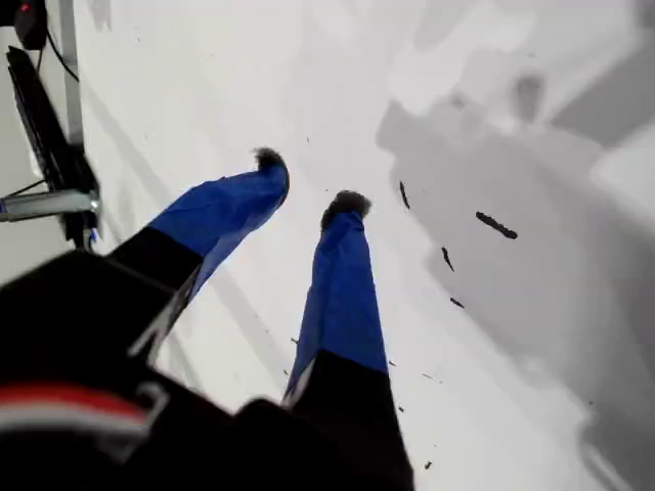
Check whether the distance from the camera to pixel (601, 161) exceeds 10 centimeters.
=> yes
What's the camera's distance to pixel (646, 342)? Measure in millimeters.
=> approx. 135 millimeters
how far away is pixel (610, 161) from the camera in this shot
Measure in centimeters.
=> approx. 12.9 centimeters
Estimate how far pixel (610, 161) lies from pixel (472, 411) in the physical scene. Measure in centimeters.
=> approx. 10.6 centimeters
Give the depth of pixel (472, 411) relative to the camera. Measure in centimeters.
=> approx. 19.1 centimeters
